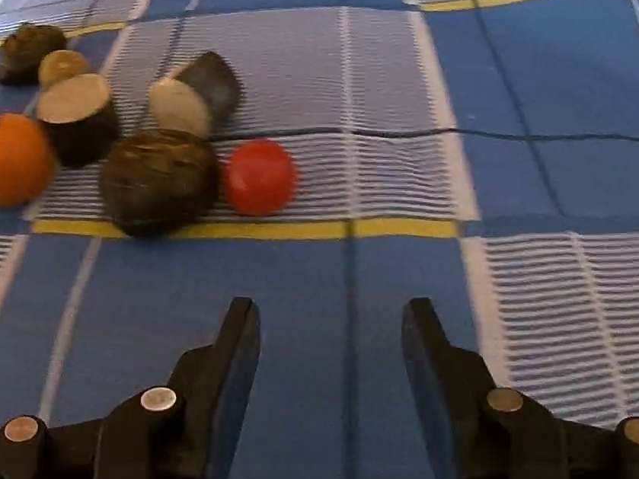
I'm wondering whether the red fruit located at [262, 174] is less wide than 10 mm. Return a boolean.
false
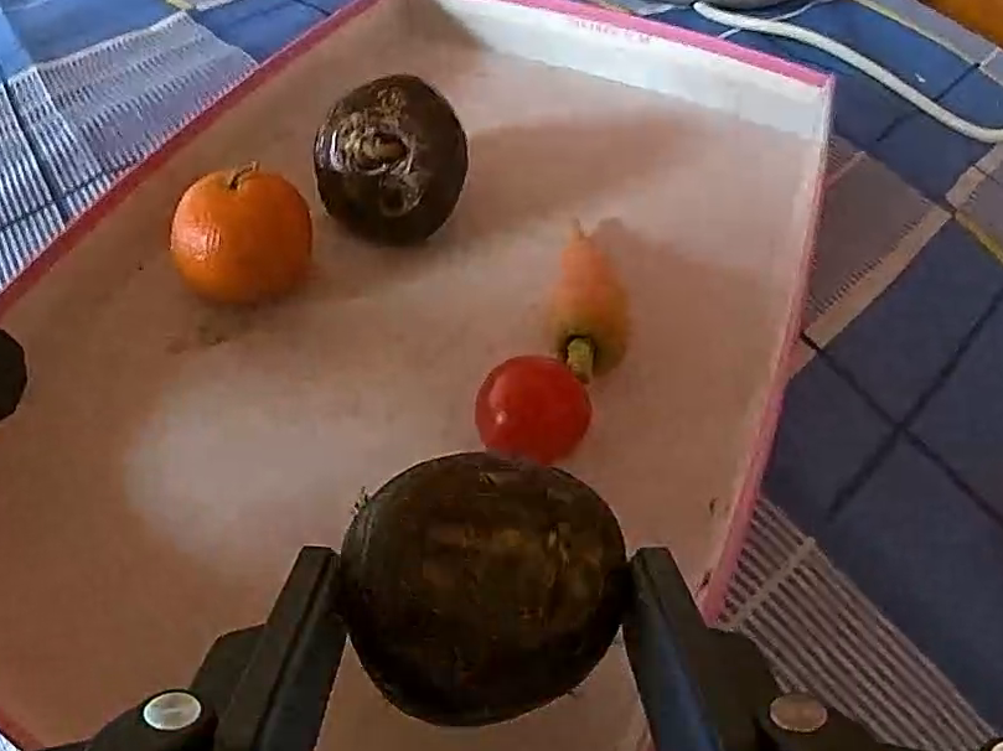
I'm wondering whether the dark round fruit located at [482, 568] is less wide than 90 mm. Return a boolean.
true
